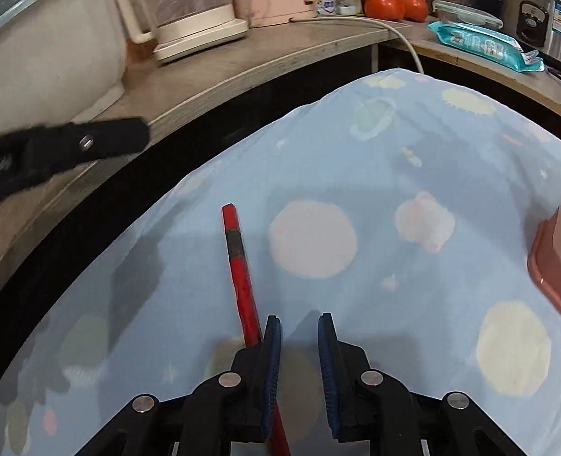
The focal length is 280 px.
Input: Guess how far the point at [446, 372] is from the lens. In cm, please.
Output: 9.4 cm.
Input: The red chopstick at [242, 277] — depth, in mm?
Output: 136 mm.
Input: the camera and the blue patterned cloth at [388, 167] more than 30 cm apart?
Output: Nope.
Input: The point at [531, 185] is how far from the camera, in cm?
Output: 14.8 cm.
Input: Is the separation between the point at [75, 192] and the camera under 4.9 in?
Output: Nope.
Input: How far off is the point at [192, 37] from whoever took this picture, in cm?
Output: 31.7 cm.
